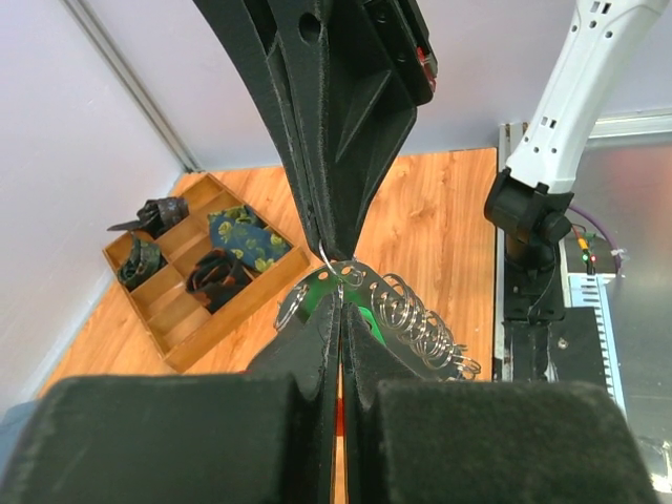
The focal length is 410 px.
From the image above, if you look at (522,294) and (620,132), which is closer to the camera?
(522,294)

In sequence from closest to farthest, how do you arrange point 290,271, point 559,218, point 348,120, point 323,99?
point 323,99 < point 348,120 < point 559,218 < point 290,271

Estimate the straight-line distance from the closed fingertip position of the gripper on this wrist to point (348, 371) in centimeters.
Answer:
6.8

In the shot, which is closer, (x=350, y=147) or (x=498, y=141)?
(x=350, y=147)

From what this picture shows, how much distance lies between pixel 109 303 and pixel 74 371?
5.19 inches

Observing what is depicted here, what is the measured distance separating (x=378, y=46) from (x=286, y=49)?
39 millimetres

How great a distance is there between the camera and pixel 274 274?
640 millimetres

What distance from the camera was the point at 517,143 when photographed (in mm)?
716

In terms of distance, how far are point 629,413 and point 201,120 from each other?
908 mm

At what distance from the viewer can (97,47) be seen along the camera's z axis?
0.795m

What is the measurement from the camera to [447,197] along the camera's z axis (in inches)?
26.95

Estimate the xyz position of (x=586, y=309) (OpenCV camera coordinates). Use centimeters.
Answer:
(29.9, 6.6, 49.9)

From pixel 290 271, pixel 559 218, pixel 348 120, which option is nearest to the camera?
pixel 348 120

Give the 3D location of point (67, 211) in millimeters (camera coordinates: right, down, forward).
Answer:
(-505, -81, 746)

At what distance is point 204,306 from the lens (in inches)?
24.30

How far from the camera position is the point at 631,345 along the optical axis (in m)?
0.460

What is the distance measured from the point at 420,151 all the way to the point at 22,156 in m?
0.710

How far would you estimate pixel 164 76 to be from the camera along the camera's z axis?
83.8 centimetres

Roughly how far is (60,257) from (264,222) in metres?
0.381

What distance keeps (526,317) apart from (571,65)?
287 mm

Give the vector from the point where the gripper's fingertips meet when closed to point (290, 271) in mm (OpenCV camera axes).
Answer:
(-83, 6, 507)

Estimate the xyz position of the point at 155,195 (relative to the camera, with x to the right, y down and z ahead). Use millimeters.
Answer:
(-429, -138, 938)

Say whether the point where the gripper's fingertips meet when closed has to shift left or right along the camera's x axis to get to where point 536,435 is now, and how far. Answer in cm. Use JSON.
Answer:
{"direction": "right", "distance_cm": 1.6}

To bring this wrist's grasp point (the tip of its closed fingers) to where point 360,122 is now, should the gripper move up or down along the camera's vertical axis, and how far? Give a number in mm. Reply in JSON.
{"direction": "up", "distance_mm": 70}

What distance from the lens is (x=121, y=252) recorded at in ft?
2.630

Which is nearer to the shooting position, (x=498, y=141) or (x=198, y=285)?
(x=198, y=285)

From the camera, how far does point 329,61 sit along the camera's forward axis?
153 mm
